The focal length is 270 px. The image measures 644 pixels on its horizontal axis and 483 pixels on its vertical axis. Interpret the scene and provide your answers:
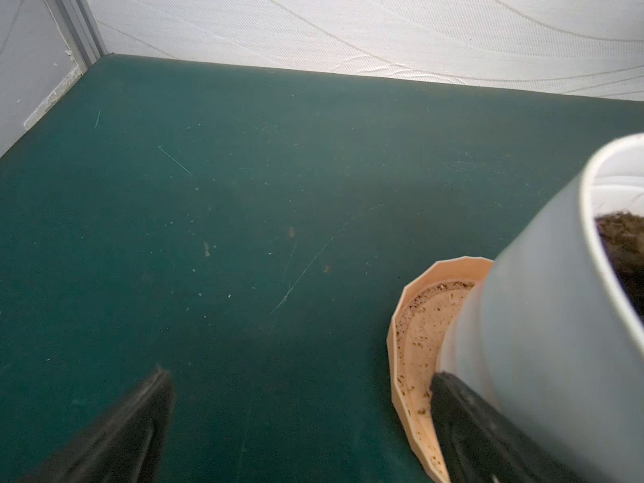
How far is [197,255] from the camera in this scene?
180 millimetres

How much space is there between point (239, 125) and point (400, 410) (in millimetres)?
266

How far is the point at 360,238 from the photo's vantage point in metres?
0.21

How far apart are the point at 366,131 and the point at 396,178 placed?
0.07 meters

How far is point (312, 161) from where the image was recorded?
0.25m

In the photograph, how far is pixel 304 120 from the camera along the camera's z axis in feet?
0.94

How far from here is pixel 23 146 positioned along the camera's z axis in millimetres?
214

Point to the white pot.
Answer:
(546,312)

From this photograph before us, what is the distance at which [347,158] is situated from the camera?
25.9 cm

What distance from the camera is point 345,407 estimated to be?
0.14 meters

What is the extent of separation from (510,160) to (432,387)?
0.924 ft

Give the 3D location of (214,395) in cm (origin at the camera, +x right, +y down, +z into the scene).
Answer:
(-5.6, 7.4, 13.6)

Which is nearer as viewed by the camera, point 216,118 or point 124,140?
point 124,140

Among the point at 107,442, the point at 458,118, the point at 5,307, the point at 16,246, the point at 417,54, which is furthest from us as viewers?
the point at 417,54

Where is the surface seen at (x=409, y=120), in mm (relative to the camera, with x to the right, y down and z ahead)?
(98, -128, 311)

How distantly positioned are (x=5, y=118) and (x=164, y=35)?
0.20 metres

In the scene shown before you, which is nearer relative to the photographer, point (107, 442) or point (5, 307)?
point (107, 442)

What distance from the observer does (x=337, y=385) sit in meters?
0.15
